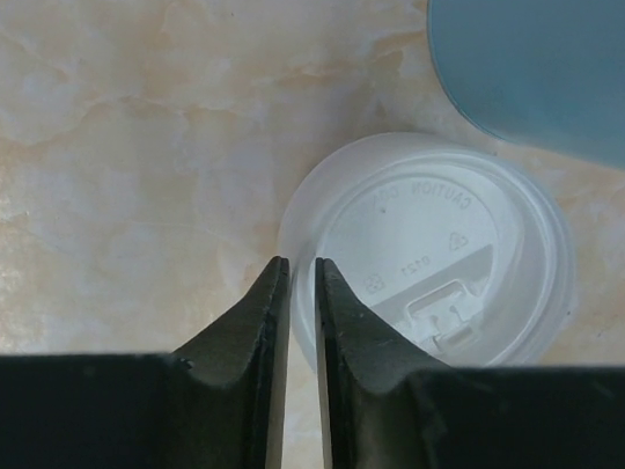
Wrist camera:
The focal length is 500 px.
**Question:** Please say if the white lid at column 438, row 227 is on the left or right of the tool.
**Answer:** right

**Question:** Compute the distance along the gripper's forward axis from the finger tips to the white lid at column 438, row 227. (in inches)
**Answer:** 0.4

